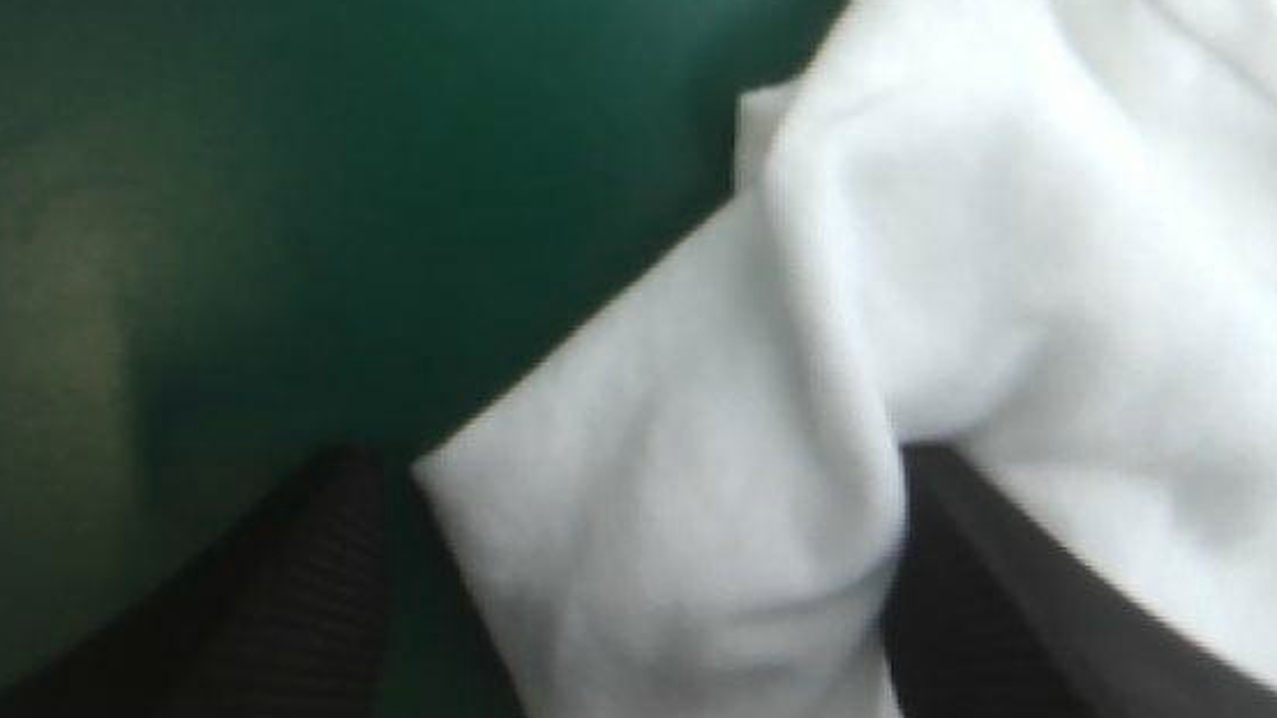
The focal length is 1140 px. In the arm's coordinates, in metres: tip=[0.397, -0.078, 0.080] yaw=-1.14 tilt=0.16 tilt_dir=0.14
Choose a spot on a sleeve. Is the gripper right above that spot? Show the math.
Sleeve: at (689, 585)
Spot straight below the gripper: (647, 524)
Offset right in the picture: about 0.003 m
Offset up in the picture: about 0.000 m
Picture right, in the arm's axes = (cos(yaw), sin(yaw)) = (cos(-1.14), sin(-1.14)) = (0.418, -0.909)
Picture up, in the arm's axes = (-sin(yaw), cos(yaw)) = (0.909, 0.418)
Move = offset right * picture right + offset up * picture up = 0.003 * (0.418, -0.909) + 0.000 * (0.909, 0.418) = (0.001, -0.003) m
New position = tip + move = (0.397, -0.078) + (0.001, -0.003) = (0.398, -0.081) m
Length of the move = sqrt(0.001^2 + (-0.003)^2) = 0.003 m
Lined up (within 0.02 m)? 0.003 < 0.02, so yes
